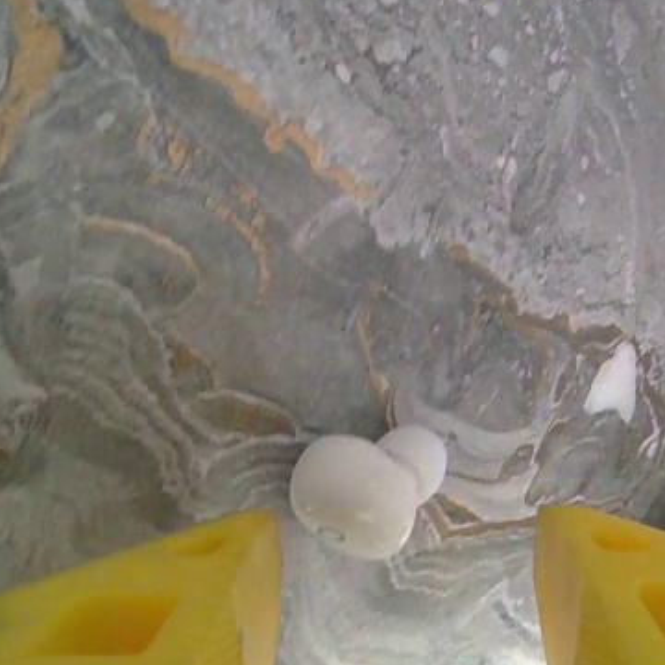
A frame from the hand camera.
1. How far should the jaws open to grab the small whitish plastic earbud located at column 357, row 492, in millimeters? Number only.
18
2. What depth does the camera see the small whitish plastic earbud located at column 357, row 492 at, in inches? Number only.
4.0
